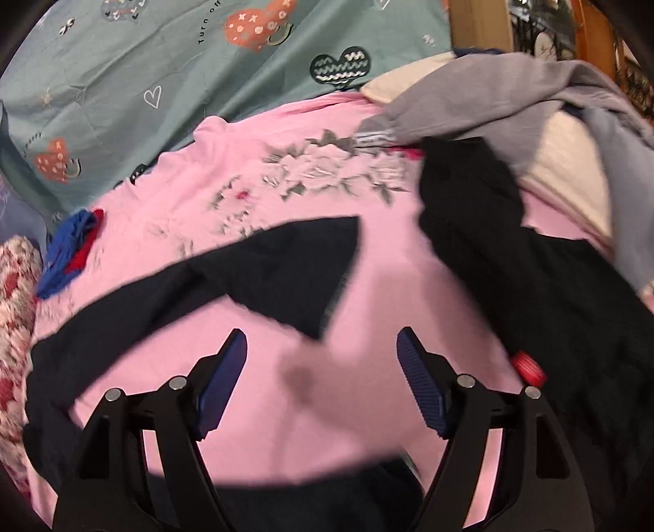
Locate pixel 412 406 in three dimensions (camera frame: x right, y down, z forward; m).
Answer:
(0.058, 0.093, 0.141)

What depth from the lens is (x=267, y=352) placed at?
0.188 metres

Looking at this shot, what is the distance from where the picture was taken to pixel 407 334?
0.346 feet

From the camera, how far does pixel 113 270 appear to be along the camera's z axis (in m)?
0.296

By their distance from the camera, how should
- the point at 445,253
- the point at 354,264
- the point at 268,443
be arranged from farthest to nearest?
the point at 354,264 → the point at 445,253 → the point at 268,443

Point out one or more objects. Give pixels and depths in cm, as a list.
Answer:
- pants (254, 270): 22.2 cm
- teal heart-print cover (204, 82): 36.2 cm

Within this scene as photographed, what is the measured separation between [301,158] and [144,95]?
0.401 meters

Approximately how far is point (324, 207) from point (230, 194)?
0.480 ft

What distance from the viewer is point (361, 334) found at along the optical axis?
18.2 centimetres

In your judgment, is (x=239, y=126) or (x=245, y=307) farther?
(x=239, y=126)

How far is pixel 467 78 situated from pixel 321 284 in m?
0.357

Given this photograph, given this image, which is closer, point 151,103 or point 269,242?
point 269,242

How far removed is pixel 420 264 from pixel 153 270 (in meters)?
0.317

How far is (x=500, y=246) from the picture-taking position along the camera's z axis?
0.154 metres

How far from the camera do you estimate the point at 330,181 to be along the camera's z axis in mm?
304

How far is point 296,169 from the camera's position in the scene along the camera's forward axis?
1.075ft

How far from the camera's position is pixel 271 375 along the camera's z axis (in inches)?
6.91

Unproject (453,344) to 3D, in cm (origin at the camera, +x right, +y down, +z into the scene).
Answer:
(9.4, 5.7, 16.1)
